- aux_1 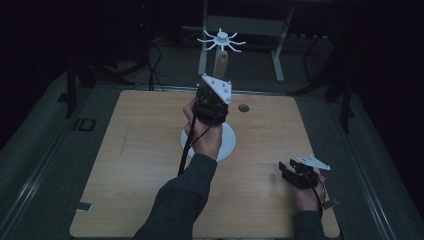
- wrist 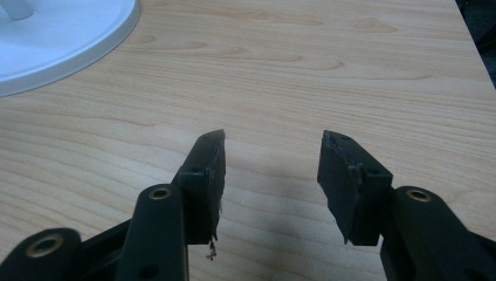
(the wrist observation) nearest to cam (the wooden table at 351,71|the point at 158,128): the point at 158,128
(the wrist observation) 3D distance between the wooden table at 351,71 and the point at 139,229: 19.3 centimeters
